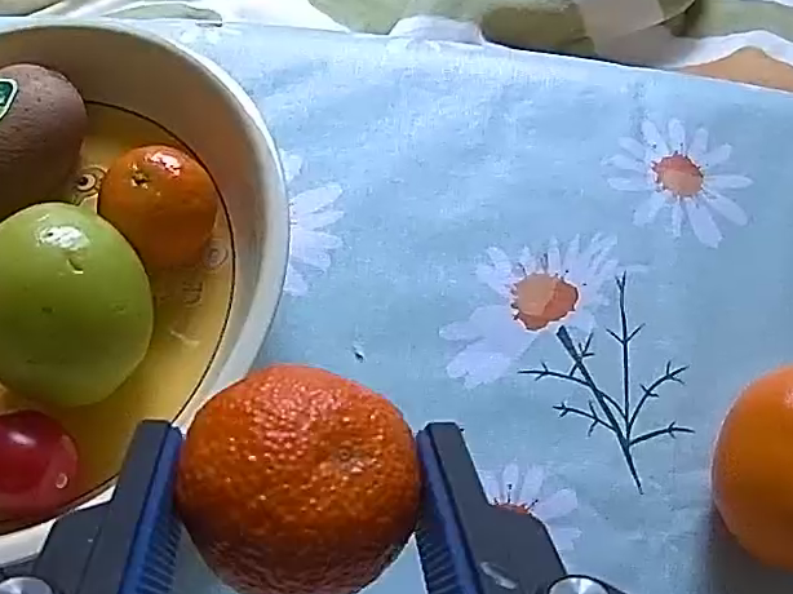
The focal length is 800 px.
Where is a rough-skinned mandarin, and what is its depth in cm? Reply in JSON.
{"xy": [297, 481], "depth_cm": 10.3}
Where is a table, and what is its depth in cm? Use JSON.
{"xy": [621, 528], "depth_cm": 19.9}
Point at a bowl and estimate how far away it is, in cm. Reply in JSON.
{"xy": [271, 194], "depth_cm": 22.6}
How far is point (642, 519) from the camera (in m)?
0.199
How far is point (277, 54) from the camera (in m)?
0.309
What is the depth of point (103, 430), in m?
0.222
